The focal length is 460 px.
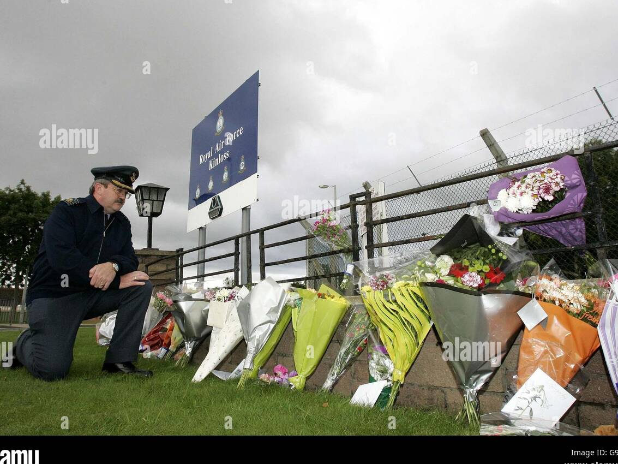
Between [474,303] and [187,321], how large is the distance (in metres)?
3.16

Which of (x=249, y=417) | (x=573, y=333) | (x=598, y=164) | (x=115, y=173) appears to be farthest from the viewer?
(x=598, y=164)

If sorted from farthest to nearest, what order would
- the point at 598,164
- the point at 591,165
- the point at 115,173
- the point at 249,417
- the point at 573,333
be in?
the point at 598,164 → the point at 115,173 → the point at 591,165 → the point at 249,417 → the point at 573,333

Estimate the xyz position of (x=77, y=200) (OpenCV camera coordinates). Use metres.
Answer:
(-1.89, -0.26, 3.79)

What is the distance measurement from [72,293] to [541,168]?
3659mm

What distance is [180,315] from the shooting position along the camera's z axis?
472 centimetres

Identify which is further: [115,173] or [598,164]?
[598,164]

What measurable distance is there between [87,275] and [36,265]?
0.56 meters

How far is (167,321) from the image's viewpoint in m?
5.73

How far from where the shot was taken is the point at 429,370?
2489 millimetres

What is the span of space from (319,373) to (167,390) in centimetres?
105

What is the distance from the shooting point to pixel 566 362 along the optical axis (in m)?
2.01

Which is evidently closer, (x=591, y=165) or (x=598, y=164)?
(x=591, y=165)

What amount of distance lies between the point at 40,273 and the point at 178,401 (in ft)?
5.66

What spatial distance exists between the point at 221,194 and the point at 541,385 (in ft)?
23.1

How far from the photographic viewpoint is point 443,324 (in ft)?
7.65

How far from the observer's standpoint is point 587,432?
6.19ft

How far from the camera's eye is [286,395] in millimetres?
2990

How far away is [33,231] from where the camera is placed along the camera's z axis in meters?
27.0

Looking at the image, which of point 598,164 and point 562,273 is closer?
point 562,273

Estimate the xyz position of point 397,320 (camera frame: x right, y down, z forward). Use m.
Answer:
(0.50, 0.50, 2.61)

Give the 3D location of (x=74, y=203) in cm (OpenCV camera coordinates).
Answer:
(-189, -23, 373)
